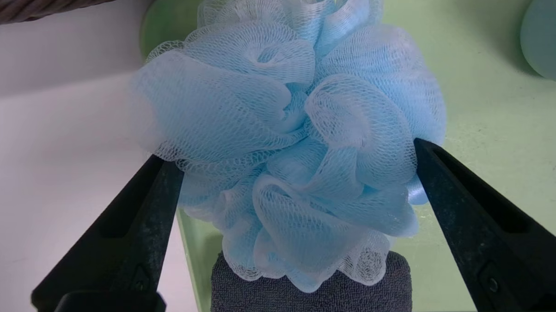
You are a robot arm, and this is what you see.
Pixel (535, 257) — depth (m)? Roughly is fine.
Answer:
0.07 m
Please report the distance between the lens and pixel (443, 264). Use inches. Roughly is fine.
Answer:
8 in
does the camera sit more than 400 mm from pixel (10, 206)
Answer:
No
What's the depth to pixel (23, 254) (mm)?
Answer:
239 mm
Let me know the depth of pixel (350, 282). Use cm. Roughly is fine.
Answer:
18 cm
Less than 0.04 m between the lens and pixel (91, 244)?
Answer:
No
